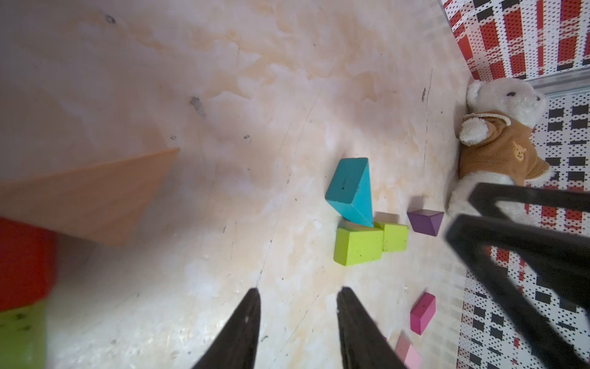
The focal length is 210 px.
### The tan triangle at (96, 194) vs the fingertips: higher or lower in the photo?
higher

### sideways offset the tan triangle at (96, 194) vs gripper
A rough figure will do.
left 7 cm

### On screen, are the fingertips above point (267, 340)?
yes

